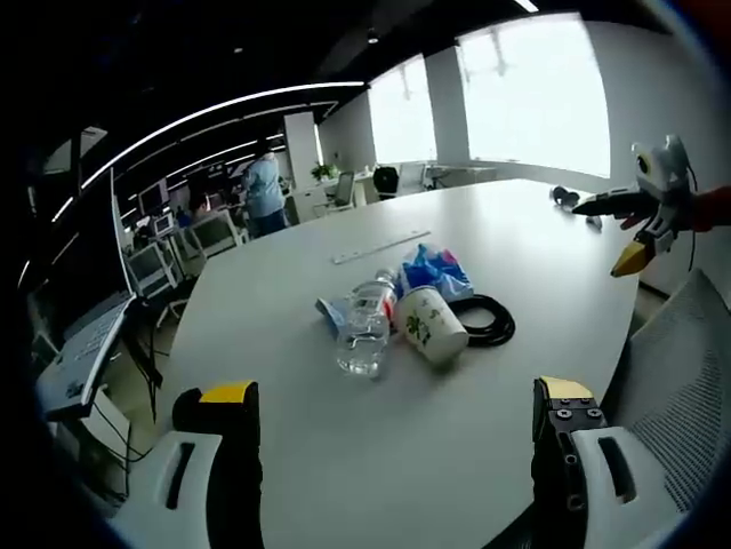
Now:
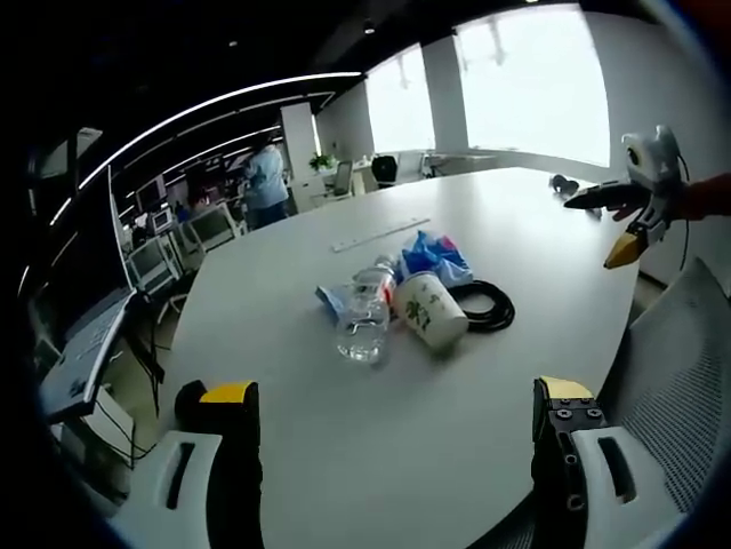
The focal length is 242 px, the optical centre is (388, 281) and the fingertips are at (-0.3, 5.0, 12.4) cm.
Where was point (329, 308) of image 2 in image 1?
[329, 321]
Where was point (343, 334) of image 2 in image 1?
[342, 347]
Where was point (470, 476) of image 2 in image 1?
[469, 488]
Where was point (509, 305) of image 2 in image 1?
[510, 320]
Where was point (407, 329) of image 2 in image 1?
[407, 344]
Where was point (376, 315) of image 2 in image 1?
[376, 329]
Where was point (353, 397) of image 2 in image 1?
[352, 410]
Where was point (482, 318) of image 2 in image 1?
[482, 333]
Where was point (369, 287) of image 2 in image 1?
[369, 301]
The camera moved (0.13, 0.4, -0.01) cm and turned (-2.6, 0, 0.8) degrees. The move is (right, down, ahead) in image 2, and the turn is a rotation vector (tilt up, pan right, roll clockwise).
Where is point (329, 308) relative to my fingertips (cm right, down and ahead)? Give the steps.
In image 1: (329, 321)
Lens distortion: small
Corrected for the turn = (329, 321) rotated by (2.6, 0, -0.8) degrees = (330, 311)
Disparity in y = 311 - 308 = 3 px, too small to triangulate
Depth by eye ≈ 37.0 cm
Right of the camera ≈ -9.2 cm
Down from the camera ≈ 4.2 cm
From the fingertips = (right, down, depth) - fingertips = (-9.2, 4.2, 37.0) - (-0.3, 5.0, 12.4) = (-8.9, -0.8, 24.6) cm
Between the fingers? no
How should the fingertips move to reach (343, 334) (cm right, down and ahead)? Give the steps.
In image 1: (342, 347)
Lens distortion: small
Corrected for the turn = (342, 347) rotated by (2.6, 0, -0.8) degrees = (343, 336)
Disparity in y = 336 - 334 = 2 px, too small to triangulate
Depth by eye ≈ 31.4 cm
Right of the camera ≈ -6.0 cm
Down from the camera ≈ 7.0 cm
From the fingertips = (right, down, depth) - fingertips = (-6.0, 7.0, 31.4) - (-0.3, 5.0, 12.4) = (-5.7, 2.0, 19.0) cm
Between the fingers? no
